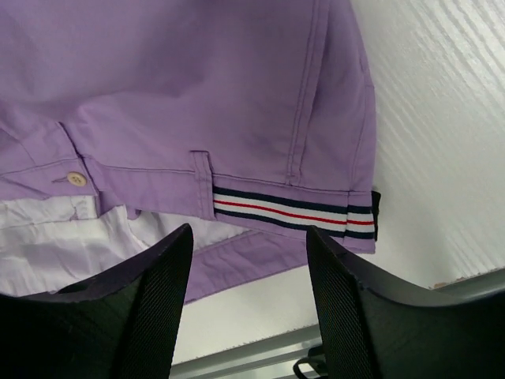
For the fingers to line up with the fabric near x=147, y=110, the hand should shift 6.4 centimetres left.
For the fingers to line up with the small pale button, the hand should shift 14.0 centimetres left.
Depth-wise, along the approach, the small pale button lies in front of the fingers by 8.2 centimetres.
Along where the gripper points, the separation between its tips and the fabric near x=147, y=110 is 8.0 centimetres.
